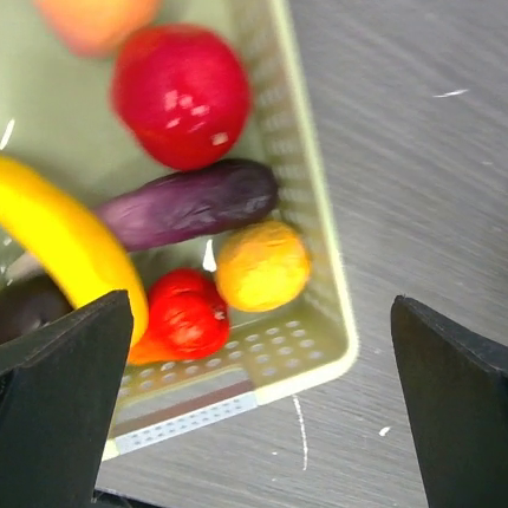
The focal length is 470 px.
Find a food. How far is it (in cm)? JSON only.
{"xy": [182, 92], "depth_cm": 22.6}
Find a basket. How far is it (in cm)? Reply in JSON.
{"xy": [297, 165], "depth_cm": 25.9}
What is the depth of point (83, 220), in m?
0.251
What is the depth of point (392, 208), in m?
0.347
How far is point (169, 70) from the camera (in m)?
0.224
